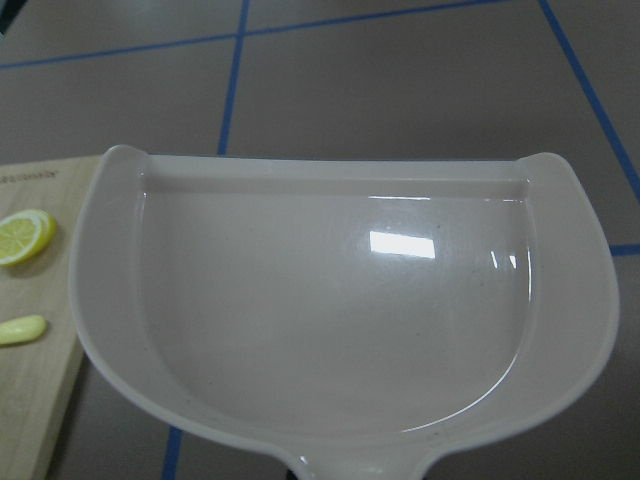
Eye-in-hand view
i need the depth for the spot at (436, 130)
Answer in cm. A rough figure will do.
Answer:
52 cm.
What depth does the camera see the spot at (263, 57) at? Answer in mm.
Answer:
650 mm.
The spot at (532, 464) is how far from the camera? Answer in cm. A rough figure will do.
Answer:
31 cm.
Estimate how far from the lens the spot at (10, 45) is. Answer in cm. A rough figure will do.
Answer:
79 cm.
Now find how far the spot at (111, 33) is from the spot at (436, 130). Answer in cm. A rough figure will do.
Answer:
57 cm.
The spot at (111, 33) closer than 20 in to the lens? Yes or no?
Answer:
No.
